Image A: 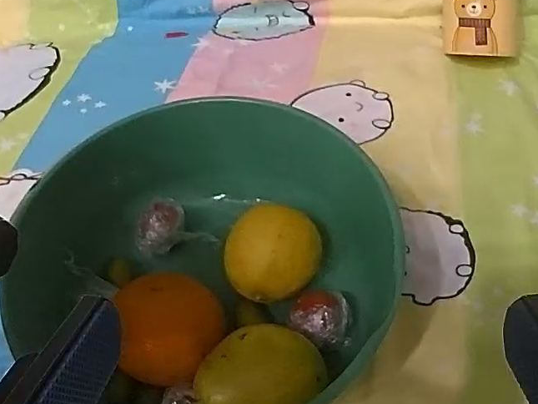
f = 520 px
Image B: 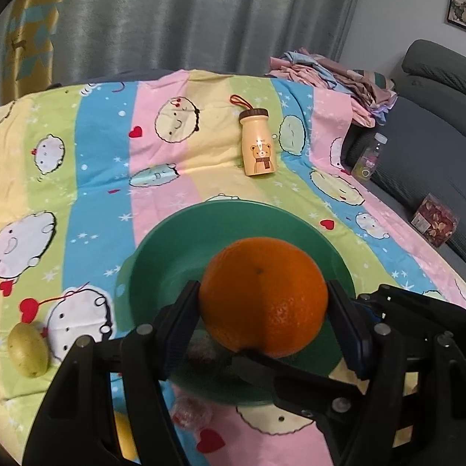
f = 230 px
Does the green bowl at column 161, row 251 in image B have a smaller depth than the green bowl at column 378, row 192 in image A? yes
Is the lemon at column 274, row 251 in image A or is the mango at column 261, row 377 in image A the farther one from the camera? lemon
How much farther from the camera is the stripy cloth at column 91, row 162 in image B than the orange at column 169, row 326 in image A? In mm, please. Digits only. 98
